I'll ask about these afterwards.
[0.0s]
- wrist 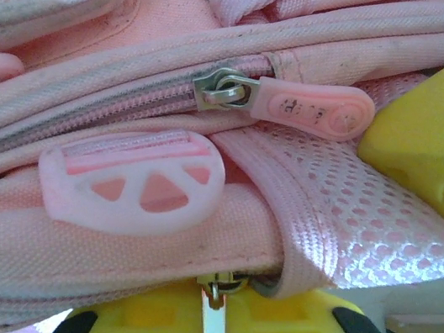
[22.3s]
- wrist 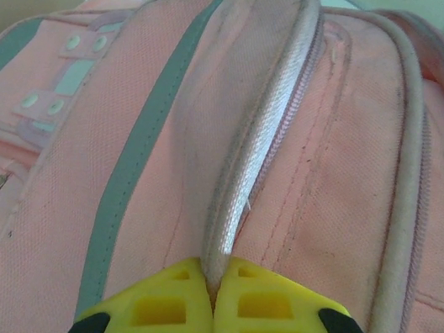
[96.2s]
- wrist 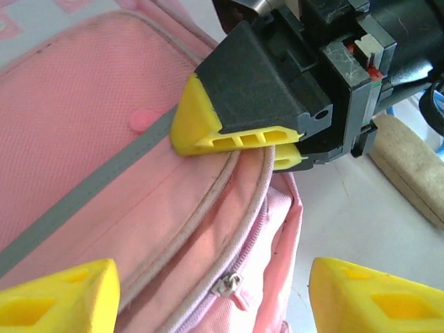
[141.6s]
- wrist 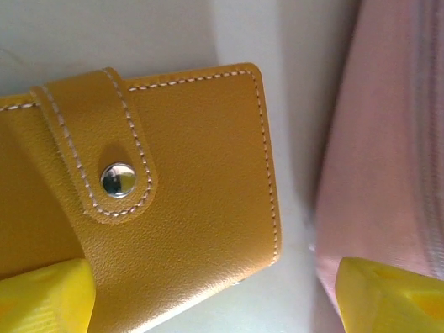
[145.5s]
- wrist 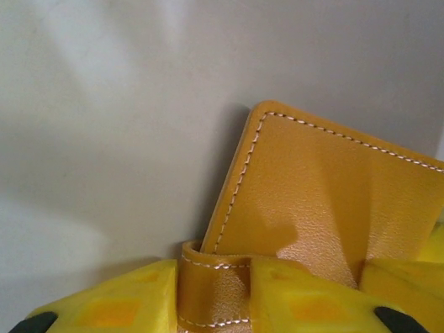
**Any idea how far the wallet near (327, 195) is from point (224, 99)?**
39mm

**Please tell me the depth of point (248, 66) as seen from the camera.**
86mm

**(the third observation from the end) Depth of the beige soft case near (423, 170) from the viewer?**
387mm

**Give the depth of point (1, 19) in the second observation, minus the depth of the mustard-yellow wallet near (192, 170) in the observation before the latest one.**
224mm

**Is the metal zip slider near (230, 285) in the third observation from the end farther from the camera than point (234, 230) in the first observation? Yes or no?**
yes

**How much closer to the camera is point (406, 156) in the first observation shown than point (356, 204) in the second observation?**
44mm

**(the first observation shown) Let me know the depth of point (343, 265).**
59mm

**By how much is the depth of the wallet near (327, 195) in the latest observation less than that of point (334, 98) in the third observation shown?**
44mm

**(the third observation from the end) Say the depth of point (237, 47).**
148mm

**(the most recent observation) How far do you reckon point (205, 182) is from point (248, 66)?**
34mm

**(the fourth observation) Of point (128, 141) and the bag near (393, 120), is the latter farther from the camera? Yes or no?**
yes

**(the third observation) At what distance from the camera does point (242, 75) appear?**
143mm

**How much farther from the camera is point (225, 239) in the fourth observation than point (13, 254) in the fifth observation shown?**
31mm

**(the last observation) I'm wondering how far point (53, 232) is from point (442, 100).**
135mm

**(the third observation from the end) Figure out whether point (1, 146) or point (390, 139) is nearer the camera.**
point (1, 146)

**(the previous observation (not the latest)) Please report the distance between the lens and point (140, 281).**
96mm

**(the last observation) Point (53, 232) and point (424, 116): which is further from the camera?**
point (424, 116)

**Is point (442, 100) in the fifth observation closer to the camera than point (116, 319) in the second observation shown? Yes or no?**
no

